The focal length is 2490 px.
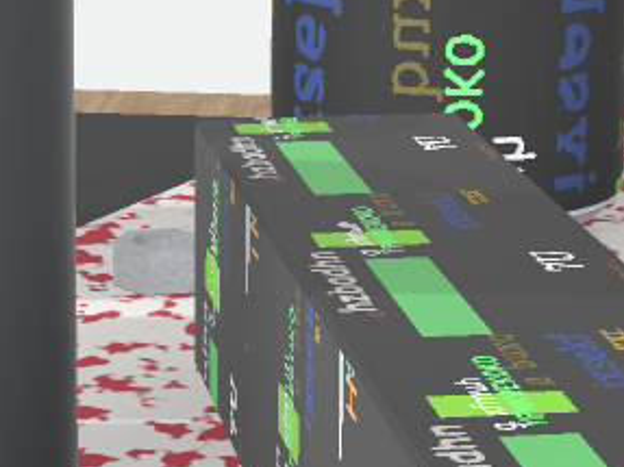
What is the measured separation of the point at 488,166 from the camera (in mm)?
376

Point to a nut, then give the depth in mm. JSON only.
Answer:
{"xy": [155, 261], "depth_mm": 455}

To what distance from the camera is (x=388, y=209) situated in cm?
35.0

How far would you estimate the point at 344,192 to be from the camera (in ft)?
1.178

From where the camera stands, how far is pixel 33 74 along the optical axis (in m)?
0.335
